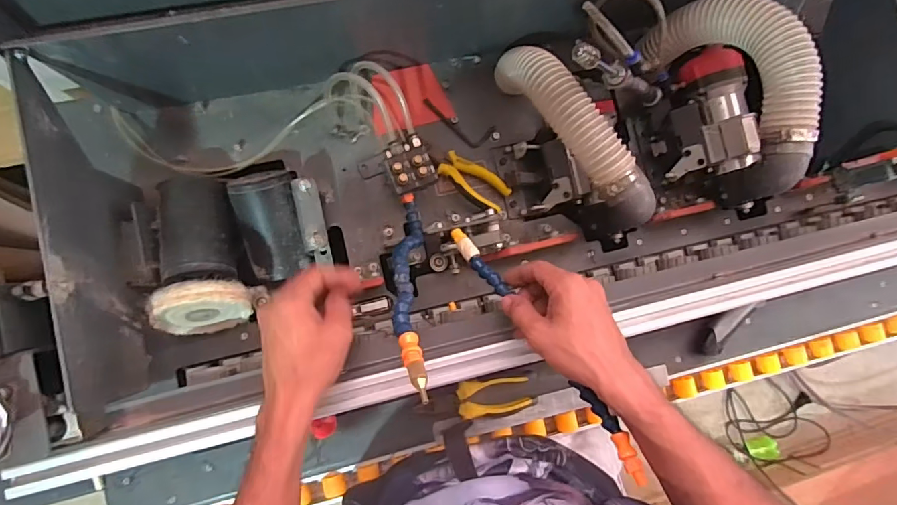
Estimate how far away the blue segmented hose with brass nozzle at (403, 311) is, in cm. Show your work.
Opposite edges: (405, 193), (411, 384)
Actual span ≈ 19.0 cm
Apparent span = √((411 - 405)² + (384 - 193)²) = 191 px
Focal length ≈ 470 px
Distance from the camera = focal length · actual span / apparent span = 470 · 19.0 / 191 = 46.8 cm
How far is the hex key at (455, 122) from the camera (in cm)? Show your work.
Opposite edges: (422, 101), (496, 132)
Actual span ≈ 11.0 cm
Apparent span = √((496 - 422)² + (132 - 101)²) = 80 px
Distance from the camera = focal length · actual span / apparent span = 470 · 11.0 / 80 = 64.6 cm
